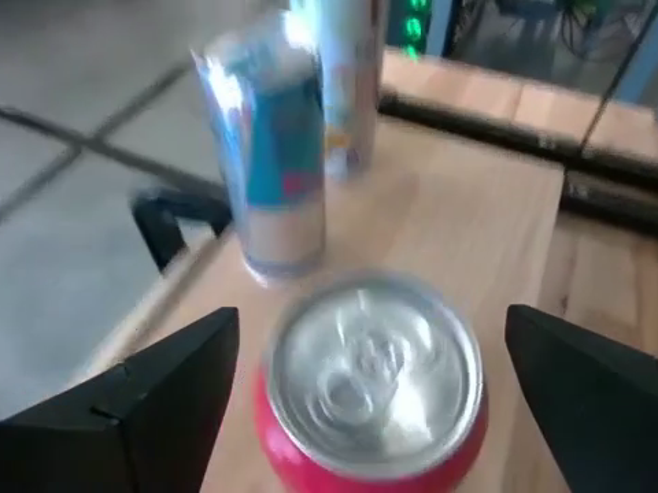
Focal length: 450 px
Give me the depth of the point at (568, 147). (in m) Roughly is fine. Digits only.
0.3

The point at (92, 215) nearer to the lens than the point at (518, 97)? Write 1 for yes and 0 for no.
0

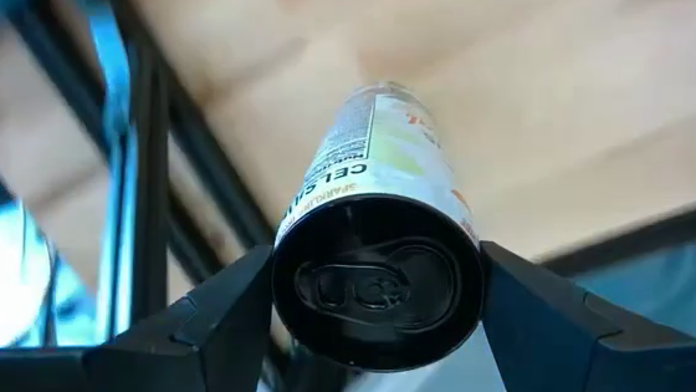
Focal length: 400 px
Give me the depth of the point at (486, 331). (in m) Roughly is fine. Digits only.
0.1

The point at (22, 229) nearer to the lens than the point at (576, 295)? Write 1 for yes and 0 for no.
0

